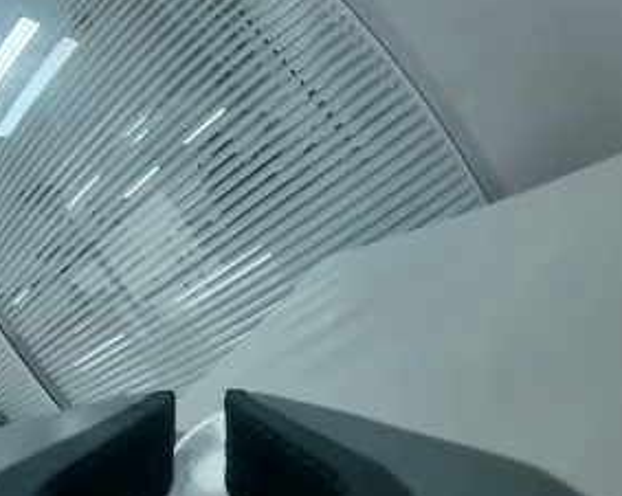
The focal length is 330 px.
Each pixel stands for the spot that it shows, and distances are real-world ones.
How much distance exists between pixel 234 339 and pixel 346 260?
0.997 ft

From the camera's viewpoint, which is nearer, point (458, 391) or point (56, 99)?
point (458, 391)

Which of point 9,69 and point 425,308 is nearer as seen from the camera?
point 425,308

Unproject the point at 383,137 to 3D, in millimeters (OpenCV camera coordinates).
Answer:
(129, -185, 570)

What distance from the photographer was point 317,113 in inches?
21.78

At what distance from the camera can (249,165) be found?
570 mm

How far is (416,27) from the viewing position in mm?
507

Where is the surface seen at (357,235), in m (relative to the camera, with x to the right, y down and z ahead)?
(0.081, -0.021, 0.605)

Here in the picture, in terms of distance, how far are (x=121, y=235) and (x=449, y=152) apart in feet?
2.104

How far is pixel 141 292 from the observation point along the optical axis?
24.94 inches

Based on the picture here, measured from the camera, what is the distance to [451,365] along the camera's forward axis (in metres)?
0.223

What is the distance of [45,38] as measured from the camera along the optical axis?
468 mm

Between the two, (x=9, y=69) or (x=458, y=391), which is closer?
(x=458, y=391)

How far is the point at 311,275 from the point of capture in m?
0.545

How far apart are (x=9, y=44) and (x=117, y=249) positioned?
1.839 ft

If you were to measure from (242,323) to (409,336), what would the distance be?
17.18 inches

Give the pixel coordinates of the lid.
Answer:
(205, 477)

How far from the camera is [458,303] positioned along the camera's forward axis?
0.894 feet
